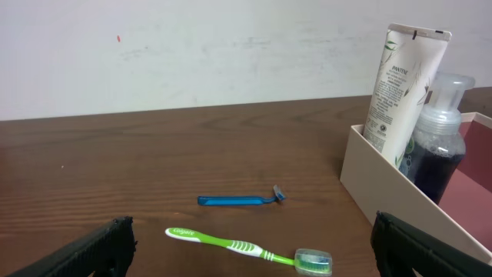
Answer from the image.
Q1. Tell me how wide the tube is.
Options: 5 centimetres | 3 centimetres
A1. 5 centimetres

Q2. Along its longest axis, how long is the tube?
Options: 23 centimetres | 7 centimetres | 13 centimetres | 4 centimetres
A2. 13 centimetres

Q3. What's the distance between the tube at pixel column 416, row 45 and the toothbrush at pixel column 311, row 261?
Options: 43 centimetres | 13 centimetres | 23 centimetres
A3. 23 centimetres

